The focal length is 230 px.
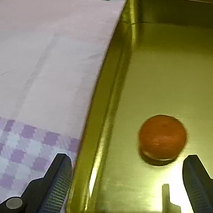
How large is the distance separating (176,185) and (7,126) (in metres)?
0.169

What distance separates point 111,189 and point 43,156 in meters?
0.068

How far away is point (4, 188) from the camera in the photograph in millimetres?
187

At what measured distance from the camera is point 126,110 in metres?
0.208

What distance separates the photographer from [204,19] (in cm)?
23.5

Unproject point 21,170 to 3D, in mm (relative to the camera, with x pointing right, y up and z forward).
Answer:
(-79, -58, 194)

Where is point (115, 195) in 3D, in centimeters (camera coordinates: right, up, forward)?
(0.6, -7.0, 17.2)

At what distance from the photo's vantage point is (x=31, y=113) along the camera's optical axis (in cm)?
22.3

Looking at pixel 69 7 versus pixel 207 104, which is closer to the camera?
pixel 207 104

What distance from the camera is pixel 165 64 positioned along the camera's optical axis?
22.8cm

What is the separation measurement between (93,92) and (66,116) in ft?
0.193

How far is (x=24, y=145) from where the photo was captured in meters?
0.206

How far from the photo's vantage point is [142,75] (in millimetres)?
225

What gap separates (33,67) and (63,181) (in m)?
0.181

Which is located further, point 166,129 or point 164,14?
point 164,14

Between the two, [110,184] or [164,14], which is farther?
[164,14]

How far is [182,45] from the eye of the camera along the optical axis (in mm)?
237

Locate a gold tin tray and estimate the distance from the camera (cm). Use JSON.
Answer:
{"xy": [110, 84], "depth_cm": 20.3}
